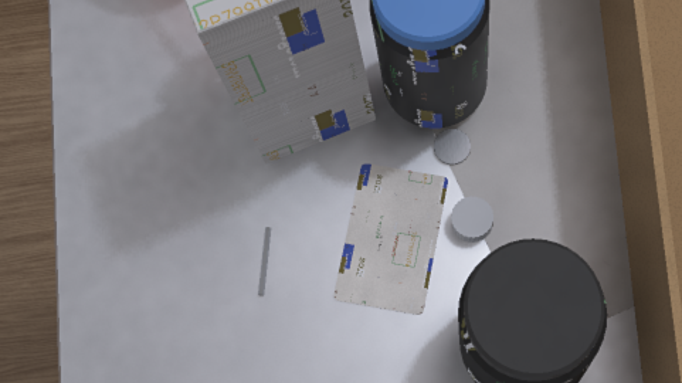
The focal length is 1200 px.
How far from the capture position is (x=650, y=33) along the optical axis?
73.8 centimetres

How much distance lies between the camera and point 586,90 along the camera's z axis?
0.735 meters

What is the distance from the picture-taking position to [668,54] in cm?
73.3

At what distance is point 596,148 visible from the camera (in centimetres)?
72.3
